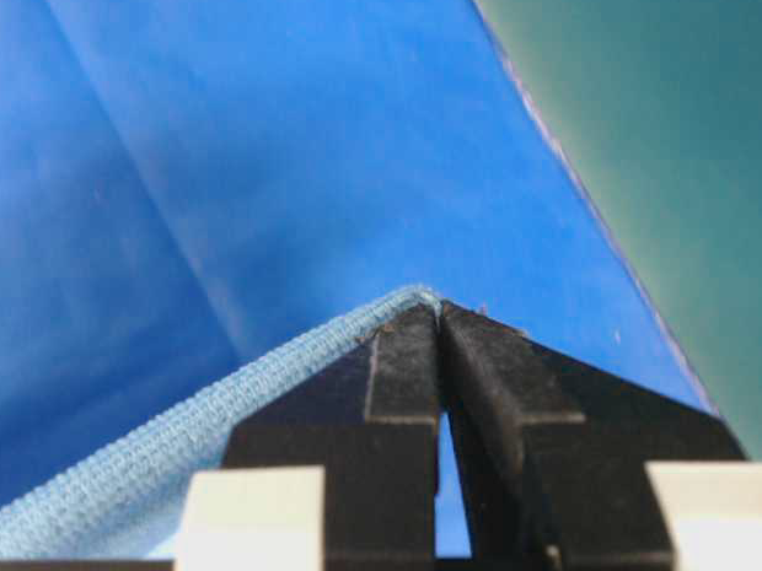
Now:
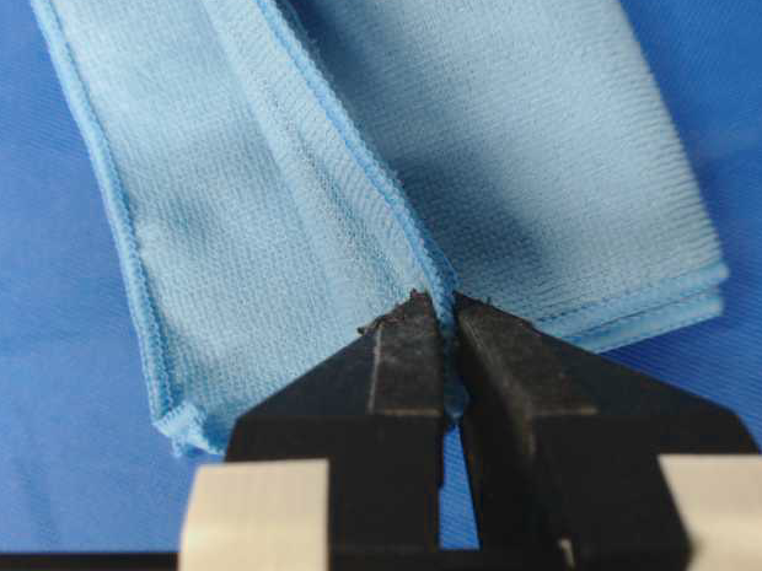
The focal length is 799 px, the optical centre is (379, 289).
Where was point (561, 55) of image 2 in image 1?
out of view
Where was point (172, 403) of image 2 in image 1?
out of view
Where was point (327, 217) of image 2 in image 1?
out of view
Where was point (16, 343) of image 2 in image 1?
out of view
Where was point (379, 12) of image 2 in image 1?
out of view
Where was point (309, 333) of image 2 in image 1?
out of view
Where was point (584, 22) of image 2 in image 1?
out of view
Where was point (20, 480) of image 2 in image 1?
out of view
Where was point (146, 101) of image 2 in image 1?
out of view
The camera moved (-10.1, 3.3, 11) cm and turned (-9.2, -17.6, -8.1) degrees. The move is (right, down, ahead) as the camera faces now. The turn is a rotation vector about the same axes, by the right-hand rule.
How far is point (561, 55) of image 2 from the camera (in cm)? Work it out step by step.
Same point in image 1: out of view, so can't triangulate
Estimated depth ~ 19.1 cm
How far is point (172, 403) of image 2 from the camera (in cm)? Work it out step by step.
Same point in image 1: out of view, so can't triangulate
Estimated depth ~ 18.6 cm
